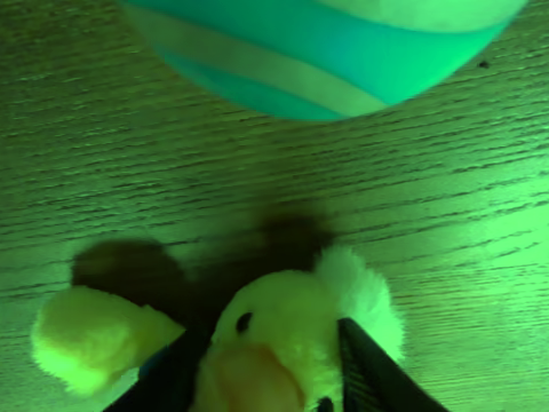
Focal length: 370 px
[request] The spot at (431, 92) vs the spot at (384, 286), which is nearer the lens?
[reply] The spot at (431, 92) sits closer.
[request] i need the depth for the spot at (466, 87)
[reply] Estimated at 0.091 m.
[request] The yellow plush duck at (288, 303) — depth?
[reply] Looks like 0.091 m.
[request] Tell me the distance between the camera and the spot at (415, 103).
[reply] 0.093 m from the camera.
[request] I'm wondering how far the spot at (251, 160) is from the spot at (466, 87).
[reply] Approximately 0.057 m.
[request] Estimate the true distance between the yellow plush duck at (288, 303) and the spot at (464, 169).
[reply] I'd say 0.060 m.
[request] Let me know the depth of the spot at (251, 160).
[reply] Somewhere near 0.101 m.
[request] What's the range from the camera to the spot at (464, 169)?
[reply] It's 0.101 m away.
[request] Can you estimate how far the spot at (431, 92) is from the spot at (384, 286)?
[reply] Straight line: 0.062 m.
